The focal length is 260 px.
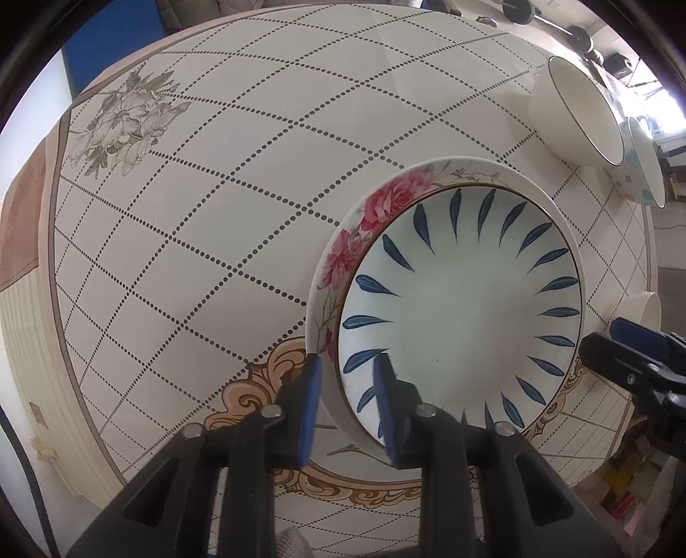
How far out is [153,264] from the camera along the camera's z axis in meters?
0.17

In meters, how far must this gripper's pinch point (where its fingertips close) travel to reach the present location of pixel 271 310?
0.07

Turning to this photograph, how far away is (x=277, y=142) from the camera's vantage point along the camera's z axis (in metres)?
0.16

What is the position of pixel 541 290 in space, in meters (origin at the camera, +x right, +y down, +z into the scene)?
(0.143, -0.001, 0.152)

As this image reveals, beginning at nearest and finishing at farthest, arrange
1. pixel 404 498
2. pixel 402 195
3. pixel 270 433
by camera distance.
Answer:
1. pixel 270 433
2. pixel 402 195
3. pixel 404 498

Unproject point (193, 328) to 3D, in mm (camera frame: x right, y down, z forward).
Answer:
(-114, 28, 174)

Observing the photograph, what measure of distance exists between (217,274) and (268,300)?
4.3 cm

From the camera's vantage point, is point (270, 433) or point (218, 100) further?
point (218, 100)

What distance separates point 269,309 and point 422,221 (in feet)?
0.37

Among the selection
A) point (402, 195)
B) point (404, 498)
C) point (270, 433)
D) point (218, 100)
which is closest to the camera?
point (270, 433)

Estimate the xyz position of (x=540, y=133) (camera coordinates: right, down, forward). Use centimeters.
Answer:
(18.8, -15.2, 16.4)

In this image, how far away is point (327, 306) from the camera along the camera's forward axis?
0.13 meters

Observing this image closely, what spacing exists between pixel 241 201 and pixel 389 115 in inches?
4.92

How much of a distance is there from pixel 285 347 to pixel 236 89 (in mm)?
210

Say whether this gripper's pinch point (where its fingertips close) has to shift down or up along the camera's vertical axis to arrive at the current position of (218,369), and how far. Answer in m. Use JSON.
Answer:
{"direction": "down", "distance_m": 0.024}

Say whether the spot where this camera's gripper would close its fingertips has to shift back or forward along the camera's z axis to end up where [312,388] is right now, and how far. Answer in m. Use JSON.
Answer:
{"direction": "back", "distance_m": 0.039}

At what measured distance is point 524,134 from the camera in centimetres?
16.5

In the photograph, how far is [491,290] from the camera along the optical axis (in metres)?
0.15

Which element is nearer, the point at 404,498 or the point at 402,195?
the point at 402,195

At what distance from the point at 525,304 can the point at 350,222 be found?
0.450 feet

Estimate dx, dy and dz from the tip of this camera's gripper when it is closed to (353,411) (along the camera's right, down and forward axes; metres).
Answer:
(0.005, 0.031, 0.004)

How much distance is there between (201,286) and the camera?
0.560ft

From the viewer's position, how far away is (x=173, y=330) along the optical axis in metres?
0.17

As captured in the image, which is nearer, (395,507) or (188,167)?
(188,167)

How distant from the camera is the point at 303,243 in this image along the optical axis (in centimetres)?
17.0

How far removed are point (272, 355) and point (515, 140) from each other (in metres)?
0.27

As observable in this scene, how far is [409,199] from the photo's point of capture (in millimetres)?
125
